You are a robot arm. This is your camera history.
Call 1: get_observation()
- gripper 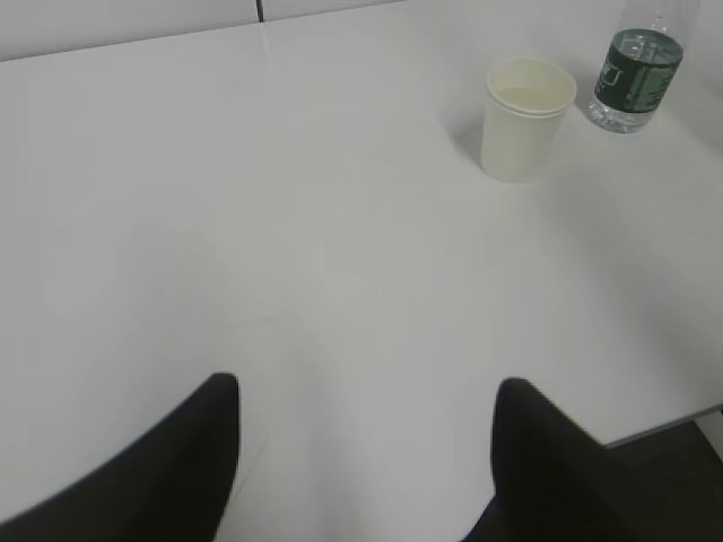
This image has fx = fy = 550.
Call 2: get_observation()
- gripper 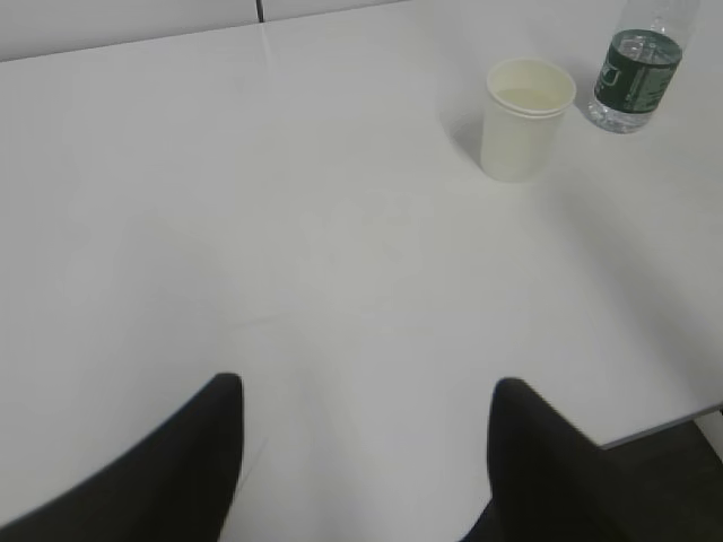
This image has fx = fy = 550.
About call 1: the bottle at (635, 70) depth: 0.486 metres
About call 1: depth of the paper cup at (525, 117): 0.432 metres
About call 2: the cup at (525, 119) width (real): 0.061 metres
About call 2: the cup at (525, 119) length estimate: 0.105 metres
